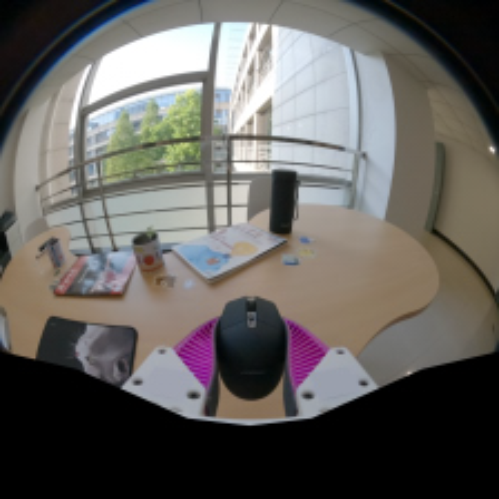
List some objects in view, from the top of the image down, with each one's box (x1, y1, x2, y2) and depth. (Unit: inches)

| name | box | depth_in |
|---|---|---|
| black cylindrical speaker | [270, 169, 299, 234] | 22.7 |
| gray chair | [247, 174, 272, 221] | 50.8 |
| potted plant | [131, 227, 165, 272] | 16.2 |
| small yellow card | [296, 247, 316, 258] | 21.8 |
| red magazine | [53, 252, 136, 296] | 16.6 |
| small blue card | [281, 254, 301, 265] | 20.5 |

